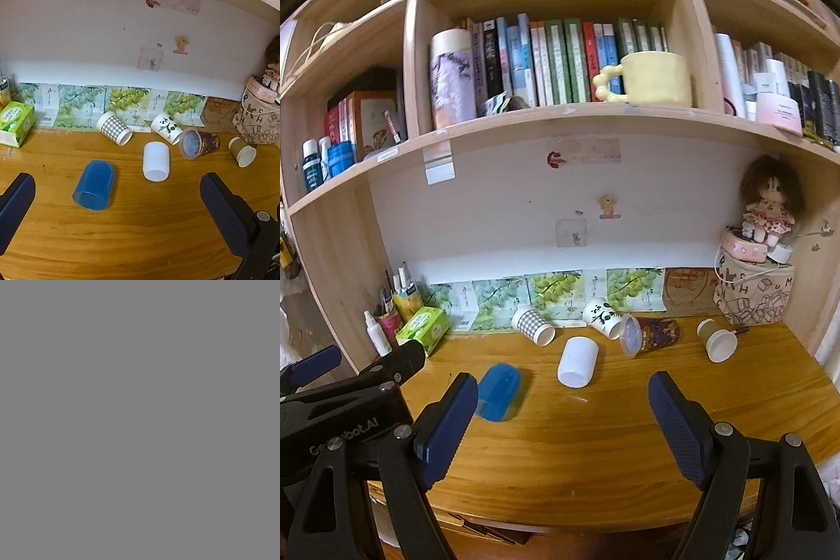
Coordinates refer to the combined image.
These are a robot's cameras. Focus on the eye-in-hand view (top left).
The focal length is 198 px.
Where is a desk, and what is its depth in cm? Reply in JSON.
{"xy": [115, 240], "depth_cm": 32.2}
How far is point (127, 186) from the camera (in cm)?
43.4
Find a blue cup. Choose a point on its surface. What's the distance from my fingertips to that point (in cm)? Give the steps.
Where the fingertips would meet: pixel (115, 169), depth: about 13.1 cm
Blue cup: pixel (94, 185), depth: about 36.4 cm
Forward = object depth - fingertip depth = 36.4 - 13.1 = 23.3 cm
Right of the fingertips: about -4.1 cm
Down from the fingertips: about 9.5 cm
Straight-line distance = sqrt(forward^2 + right^2 + down^2) = sqrt(23.3^2 + (-4.1)^2 + 9.5^2) = 25.5 cm
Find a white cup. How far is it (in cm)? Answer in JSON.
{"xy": [156, 162], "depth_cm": 43.7}
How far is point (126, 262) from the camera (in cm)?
28.6
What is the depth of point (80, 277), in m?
0.252
